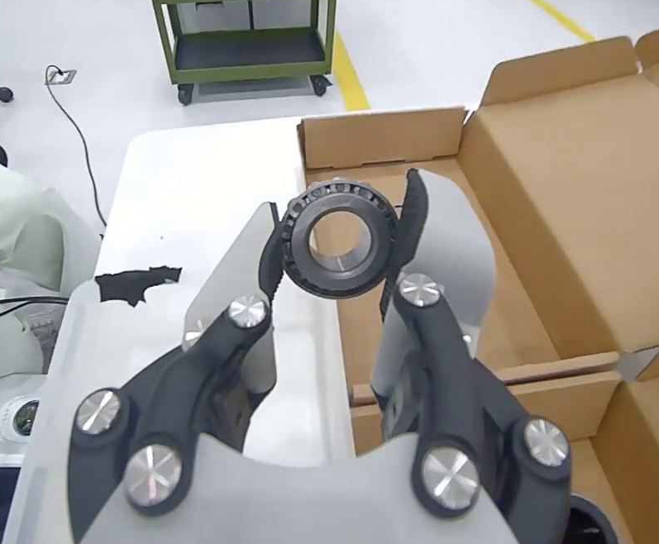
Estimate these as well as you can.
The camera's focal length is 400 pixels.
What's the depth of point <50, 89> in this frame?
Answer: 58.3 inches
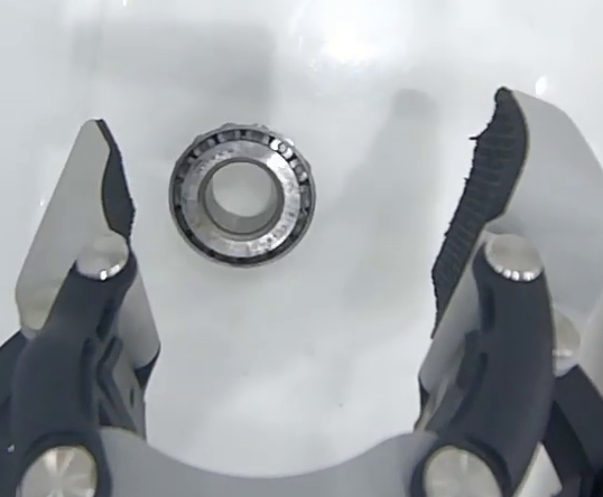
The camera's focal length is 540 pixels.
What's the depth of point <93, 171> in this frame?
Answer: 3.9 inches
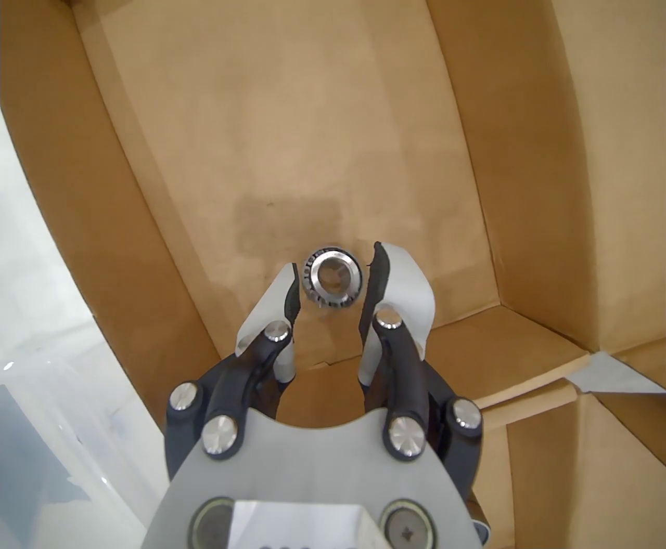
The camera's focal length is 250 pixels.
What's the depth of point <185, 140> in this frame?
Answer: 5.7 inches
